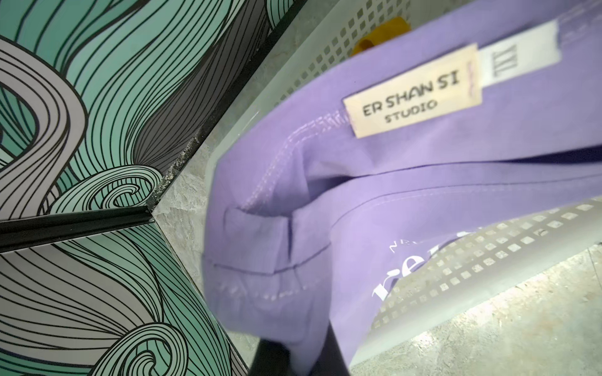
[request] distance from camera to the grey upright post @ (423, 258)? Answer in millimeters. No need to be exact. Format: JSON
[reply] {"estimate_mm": null}
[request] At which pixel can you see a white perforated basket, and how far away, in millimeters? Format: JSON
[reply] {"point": [325, 49], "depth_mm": 220}
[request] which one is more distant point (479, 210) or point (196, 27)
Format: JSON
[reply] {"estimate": "point (196, 27)"}
